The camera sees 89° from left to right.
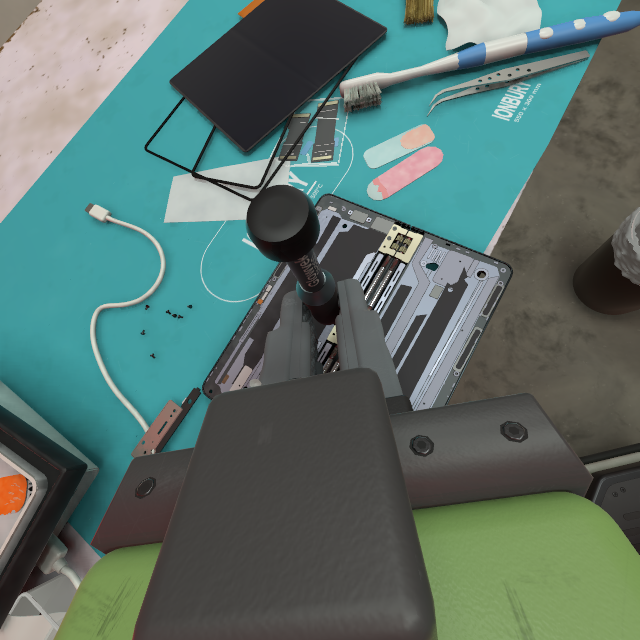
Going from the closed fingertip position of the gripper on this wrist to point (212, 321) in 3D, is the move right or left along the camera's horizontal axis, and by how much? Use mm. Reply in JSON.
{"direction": "left", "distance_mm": 76}

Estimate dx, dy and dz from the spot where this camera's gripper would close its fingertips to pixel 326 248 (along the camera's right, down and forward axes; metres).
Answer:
(0.001, -0.041, 0.052)

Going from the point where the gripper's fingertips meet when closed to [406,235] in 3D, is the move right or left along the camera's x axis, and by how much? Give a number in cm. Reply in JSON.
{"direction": "right", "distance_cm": 5.2}

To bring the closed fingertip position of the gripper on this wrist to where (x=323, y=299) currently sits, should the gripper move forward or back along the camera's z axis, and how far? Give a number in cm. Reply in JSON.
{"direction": "back", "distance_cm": 3.1}

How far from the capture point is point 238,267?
0.741 ft

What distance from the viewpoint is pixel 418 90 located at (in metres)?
0.24

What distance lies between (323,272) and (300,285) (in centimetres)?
1.0

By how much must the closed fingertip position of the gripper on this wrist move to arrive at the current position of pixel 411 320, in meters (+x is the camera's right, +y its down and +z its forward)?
(0.050, 0.006, 0.029)

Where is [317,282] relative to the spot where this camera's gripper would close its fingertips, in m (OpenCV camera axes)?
(-0.004, -0.008, -0.041)

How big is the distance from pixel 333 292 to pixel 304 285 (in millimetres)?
16

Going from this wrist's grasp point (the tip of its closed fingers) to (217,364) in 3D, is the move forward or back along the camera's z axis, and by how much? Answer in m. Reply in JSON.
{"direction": "forward", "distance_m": 0.045}

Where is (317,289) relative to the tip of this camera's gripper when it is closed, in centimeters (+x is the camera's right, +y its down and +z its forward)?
(-0.4, -0.6, -3.6)

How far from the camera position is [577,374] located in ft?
2.75

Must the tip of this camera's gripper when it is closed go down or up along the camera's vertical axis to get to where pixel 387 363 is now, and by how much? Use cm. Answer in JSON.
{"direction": "down", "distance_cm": 1.9}

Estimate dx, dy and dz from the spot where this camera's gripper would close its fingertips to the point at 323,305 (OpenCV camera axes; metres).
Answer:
(-0.002, -0.001, -0.027)

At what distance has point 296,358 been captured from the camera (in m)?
0.11

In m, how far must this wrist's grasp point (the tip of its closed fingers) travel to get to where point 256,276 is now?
0.08

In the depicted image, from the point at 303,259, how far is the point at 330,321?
6.4cm

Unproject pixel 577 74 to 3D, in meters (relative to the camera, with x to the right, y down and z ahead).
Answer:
(0.173, -0.165, 0.217)

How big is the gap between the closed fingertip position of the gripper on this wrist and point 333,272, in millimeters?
53
